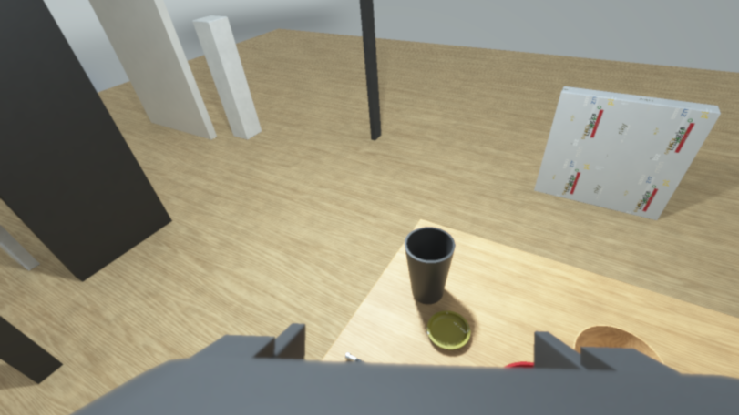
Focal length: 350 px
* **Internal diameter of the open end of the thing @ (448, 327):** 2.0in
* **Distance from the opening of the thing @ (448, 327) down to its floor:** 0.3in
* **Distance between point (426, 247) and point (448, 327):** 4.4in
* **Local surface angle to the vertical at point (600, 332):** 14°
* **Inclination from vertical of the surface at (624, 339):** 15°
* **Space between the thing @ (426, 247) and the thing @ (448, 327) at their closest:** 0.8in
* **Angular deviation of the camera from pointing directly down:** 51°
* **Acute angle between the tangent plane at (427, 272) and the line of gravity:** 6°
